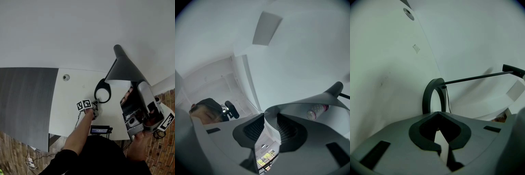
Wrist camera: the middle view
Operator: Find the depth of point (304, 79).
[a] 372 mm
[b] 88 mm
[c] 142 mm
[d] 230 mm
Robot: [d] 230 mm
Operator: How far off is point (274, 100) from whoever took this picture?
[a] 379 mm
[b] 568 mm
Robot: [b] 568 mm
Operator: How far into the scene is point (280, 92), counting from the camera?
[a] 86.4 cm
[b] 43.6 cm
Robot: [b] 43.6 cm
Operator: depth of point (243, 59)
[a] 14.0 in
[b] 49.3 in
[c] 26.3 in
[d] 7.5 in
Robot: [c] 26.3 in
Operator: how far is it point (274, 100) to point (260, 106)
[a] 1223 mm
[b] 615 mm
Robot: [b] 615 mm
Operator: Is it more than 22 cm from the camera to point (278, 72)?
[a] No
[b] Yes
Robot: [b] Yes
